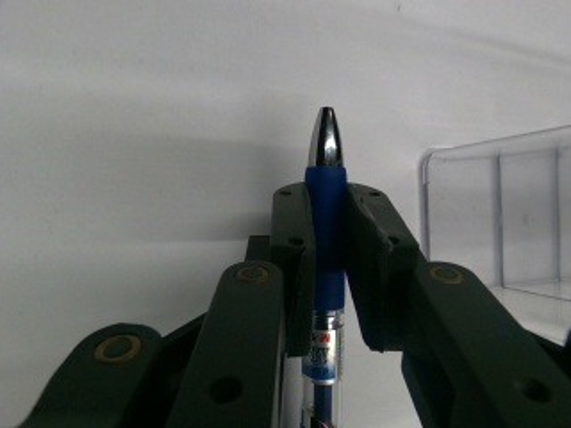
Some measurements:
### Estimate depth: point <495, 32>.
6.5 inches.

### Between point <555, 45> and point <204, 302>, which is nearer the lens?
Point <204, 302>.

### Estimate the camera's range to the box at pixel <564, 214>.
7.4 inches.

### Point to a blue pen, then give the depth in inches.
<327, 222>, 4.0 inches

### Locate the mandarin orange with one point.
I can't find the mandarin orange in this picture.

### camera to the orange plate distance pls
I don't see the orange plate anywhere in the frame.

